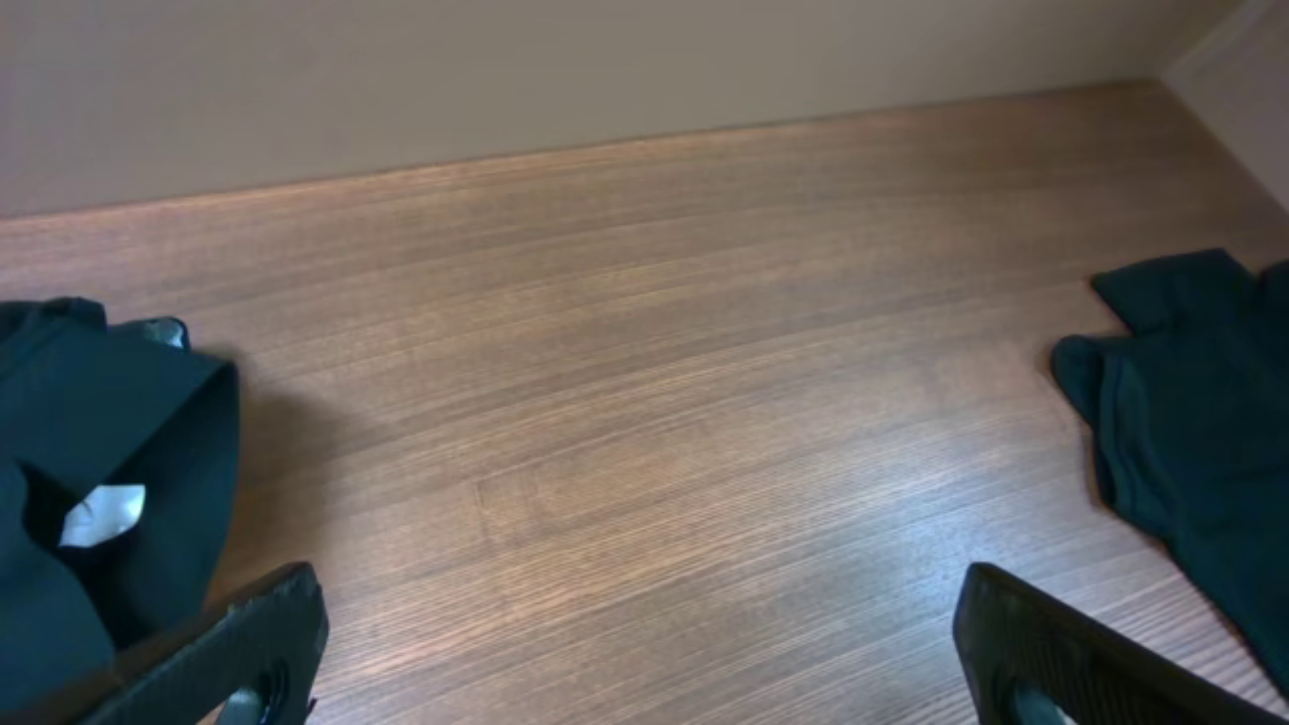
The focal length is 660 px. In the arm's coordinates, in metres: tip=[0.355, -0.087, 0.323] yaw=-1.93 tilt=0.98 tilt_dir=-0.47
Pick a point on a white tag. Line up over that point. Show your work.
White tag: pixel (105, 514)
Spot straight below the gripper: (547, 694)
Offset right in the image ≈ -0.216 m
Offset up in the image ≈ 0.068 m
Image right, in the arm's axes = (cos(yaw), sin(yaw)) = (cos(-1.93), sin(-1.93)) = (-0.352, -0.936)
Image up, in the arm's axes = (-sin(yaw), cos(yaw)) = (0.936, -0.352)
Move = offset right × image right + offset up × image up = -0.216 × (-0.352, -0.936) + 0.068 × (0.936, -0.352) = (0.140, 0.178) m
New position = tip + move = (0.355, -0.087) + (0.140, 0.178) = (0.495, 0.091) m
Length of the move = √(0.140² + 0.178²) = 0.226 m
Lined up already (within 0.02 m)? 0.226 ≥ 0.02, so no
